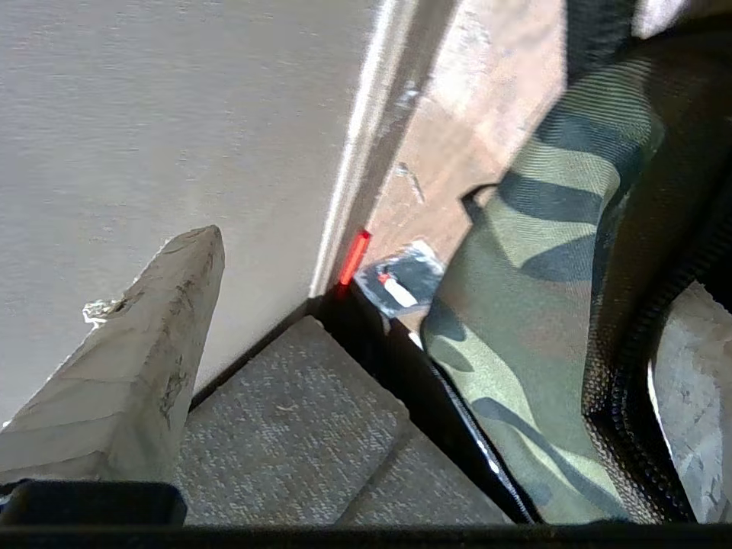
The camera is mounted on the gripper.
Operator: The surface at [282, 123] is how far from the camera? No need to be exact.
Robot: About 34 centimetres
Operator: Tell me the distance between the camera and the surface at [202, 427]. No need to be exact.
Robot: About 69 centimetres
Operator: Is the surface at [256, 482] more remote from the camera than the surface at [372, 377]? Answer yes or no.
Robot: No
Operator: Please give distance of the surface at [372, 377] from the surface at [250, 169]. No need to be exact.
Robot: About 53 centimetres
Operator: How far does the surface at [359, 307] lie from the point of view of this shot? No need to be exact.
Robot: About 85 centimetres
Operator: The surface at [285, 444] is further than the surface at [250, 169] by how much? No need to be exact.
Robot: About 34 centimetres
